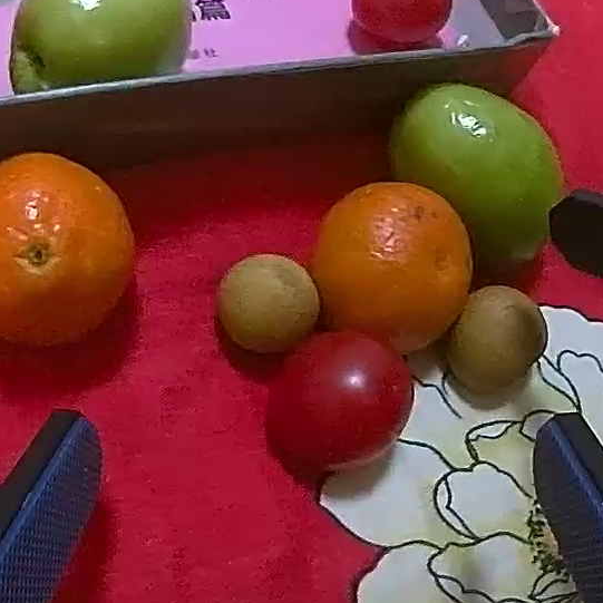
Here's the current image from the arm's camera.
Using the tomato at (340, 394) as the anchor, say whether the green apple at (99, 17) is right or left of it in the image.
Left.

If the robot picked up the tomato at (340, 394), which way would it have to carry it in the image to reach the green apple, down or up?
Up.

Is the tomato at (340, 394) wider than 15 mm in width? (Y/N)
Y.

